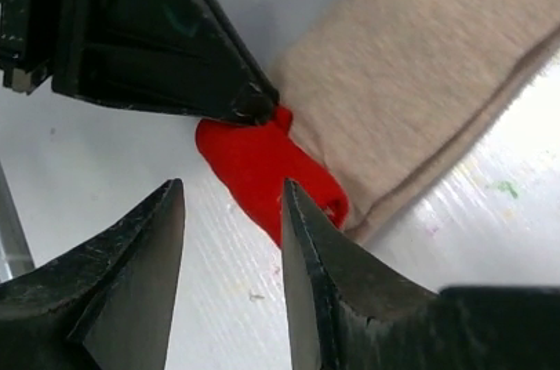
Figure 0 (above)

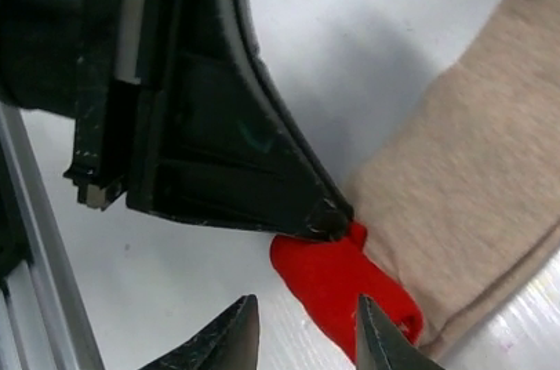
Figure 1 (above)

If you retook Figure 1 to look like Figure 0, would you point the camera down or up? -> Down
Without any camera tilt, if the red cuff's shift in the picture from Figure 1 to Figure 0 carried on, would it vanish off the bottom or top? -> Top
